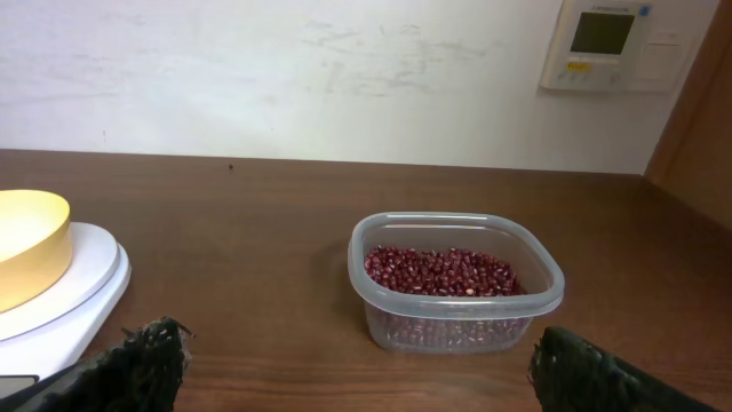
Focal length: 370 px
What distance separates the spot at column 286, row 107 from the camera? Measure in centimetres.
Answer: Close to 57.9cm.
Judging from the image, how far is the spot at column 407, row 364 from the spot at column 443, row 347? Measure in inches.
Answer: My estimate is 1.2in.
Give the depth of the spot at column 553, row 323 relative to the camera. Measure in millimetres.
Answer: Maybe 337mm.
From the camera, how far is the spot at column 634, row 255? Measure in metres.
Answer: The spot at column 634, row 255 sits about 0.442m away.
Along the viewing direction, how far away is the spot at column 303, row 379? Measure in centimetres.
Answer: I'd say 27.2cm.
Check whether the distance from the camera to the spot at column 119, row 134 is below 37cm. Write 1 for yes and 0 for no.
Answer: 0
